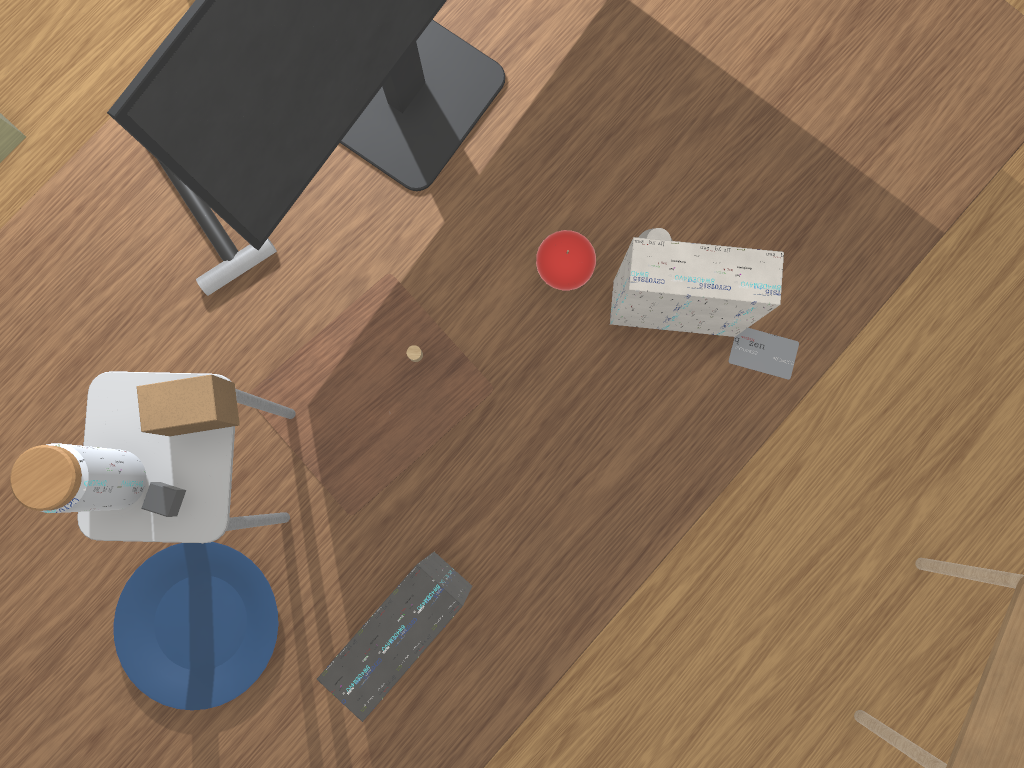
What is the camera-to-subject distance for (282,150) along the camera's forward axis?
94.9 cm

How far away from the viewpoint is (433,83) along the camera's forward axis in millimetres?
1220

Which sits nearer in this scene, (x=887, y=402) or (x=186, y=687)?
(x=186, y=687)

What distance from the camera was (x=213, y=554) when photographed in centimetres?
113.9

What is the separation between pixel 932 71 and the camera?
1228 millimetres

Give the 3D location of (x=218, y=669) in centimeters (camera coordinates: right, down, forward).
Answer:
(-38.0, 37.0, 113.1)

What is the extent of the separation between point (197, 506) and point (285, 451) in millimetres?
289

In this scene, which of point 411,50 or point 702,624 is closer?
point 411,50

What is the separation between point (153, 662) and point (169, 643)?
29 millimetres

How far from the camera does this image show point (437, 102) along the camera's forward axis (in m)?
1.217

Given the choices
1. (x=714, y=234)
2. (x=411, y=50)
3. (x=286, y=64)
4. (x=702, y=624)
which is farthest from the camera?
(x=702, y=624)

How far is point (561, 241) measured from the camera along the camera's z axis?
1.130m

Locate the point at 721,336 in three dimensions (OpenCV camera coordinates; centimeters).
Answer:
(28.4, -6.4, 118.4)

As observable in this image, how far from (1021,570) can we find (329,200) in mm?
1810

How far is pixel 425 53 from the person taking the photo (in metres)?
1.225

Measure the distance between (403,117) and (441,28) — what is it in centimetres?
14.1

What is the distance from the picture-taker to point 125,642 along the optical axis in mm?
1124
